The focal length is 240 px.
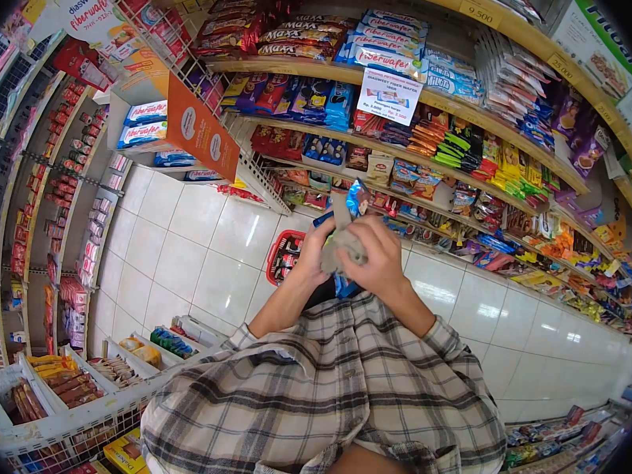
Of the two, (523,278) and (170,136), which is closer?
(170,136)

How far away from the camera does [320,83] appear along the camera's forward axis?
0.485 m

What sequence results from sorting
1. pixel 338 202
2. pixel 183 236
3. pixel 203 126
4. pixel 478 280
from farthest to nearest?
pixel 183 236, pixel 478 280, pixel 203 126, pixel 338 202

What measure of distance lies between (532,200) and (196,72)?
2.862 feet

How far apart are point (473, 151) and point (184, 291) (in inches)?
61.13

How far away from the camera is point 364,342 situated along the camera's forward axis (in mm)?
308

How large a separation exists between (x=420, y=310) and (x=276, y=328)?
0.231m

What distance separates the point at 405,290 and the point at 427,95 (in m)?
0.318

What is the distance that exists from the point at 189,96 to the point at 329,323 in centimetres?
45.9

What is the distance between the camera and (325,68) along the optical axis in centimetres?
34.4

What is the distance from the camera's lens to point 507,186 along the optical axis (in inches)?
17.53

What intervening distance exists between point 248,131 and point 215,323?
1.051 metres

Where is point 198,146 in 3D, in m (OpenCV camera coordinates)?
(-0.207, -0.162, 0.375)

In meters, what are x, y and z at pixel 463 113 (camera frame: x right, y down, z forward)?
(0.251, -0.208, 0.315)

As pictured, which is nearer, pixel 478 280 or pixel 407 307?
pixel 407 307

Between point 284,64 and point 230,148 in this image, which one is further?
point 230,148

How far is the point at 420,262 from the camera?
4.049 ft

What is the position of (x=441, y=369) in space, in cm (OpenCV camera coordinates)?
(17.0, 17.6, 25.9)

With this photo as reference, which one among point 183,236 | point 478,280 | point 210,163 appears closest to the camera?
point 210,163

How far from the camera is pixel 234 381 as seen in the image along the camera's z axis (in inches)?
8.68

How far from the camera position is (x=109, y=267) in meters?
1.288

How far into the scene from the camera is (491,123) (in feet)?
0.984

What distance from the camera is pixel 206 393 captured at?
0.609 feet
